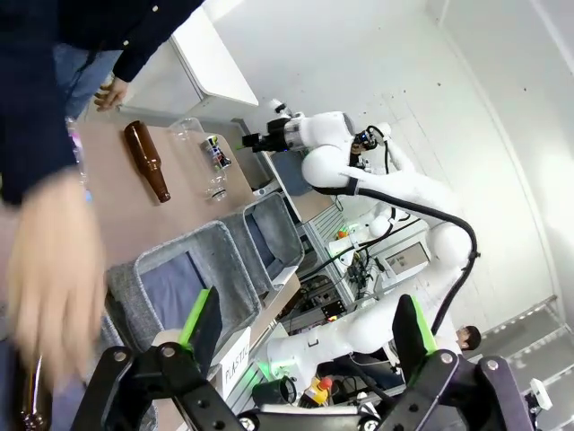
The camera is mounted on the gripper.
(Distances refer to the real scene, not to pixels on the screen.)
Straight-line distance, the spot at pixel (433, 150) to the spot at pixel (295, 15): 1.59 meters.
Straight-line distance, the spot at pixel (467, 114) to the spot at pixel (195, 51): 2.28 meters.
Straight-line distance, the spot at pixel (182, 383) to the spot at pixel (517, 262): 3.22 meters.
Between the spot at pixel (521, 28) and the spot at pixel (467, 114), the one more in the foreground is the spot at pixel (521, 28).
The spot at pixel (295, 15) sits 2.13 meters from the camera.
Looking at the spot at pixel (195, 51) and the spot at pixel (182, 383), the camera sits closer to the spot at pixel (182, 383).
